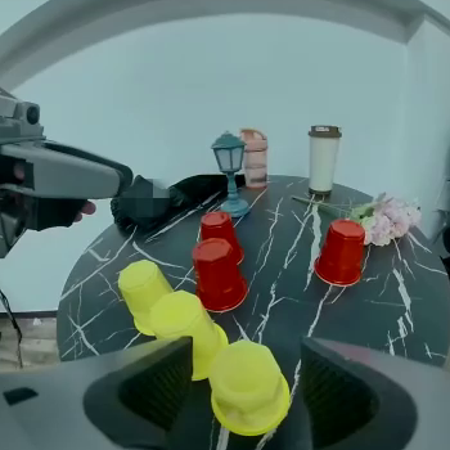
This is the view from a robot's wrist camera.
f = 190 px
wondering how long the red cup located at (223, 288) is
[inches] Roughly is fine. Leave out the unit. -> 4
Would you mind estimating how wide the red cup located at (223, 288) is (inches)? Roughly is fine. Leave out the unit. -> 2
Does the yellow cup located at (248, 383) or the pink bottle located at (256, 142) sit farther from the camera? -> pink bottle
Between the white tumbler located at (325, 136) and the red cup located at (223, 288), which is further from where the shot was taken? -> white tumbler
